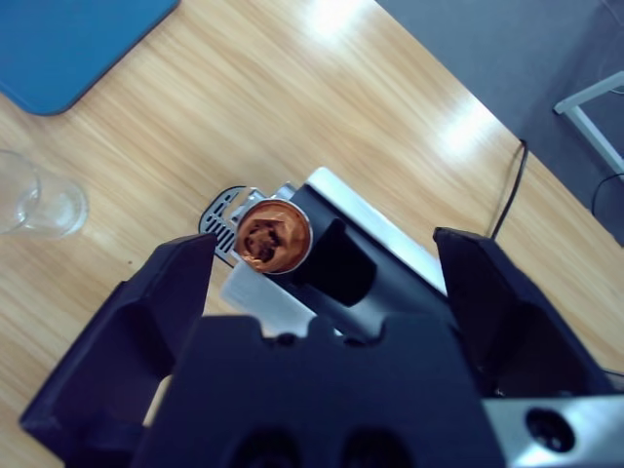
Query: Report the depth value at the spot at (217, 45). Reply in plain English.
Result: The distance from the camera to the spot at (217, 45) is 35.3 centimetres.
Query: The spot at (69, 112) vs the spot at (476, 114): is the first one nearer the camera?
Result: Yes.
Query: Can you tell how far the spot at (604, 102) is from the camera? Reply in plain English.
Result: From where the picture was taken, the spot at (604, 102) is about 153.2 centimetres away.
